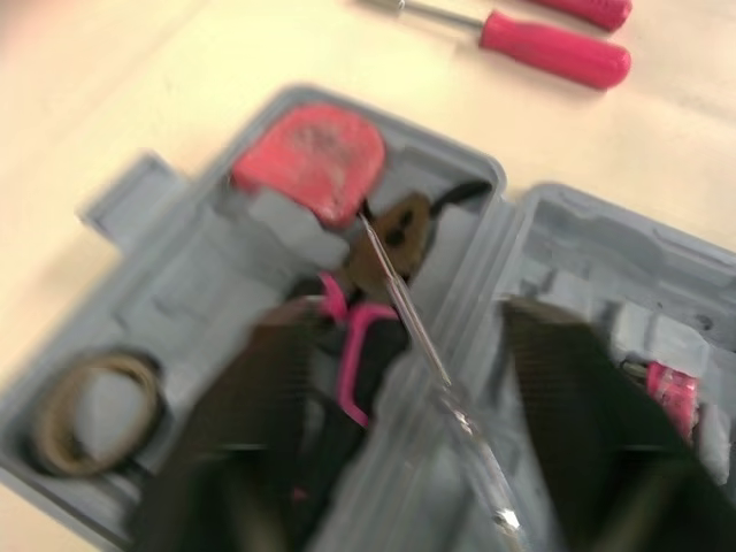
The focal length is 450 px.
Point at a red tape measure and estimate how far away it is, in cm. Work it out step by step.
Location: (311, 155)
Edges: (264, 134), (373, 183)
Apparent span = sqrt((373 - 264)^2 + (183 - 134)^2) = 120 px
Real span: about 5.5 cm
Depth = focal length * real span / apparent span = 450 * 5.5 / 120 = 20.6 cm
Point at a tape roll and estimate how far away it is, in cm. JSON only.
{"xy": [98, 408], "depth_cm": 15.4}
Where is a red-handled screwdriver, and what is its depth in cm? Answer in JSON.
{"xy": [551, 52], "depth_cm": 26.2}
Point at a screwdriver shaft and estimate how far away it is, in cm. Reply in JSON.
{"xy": [422, 336], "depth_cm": 16.7}
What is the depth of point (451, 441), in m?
0.152
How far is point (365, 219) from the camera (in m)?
0.194
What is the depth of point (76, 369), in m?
0.160
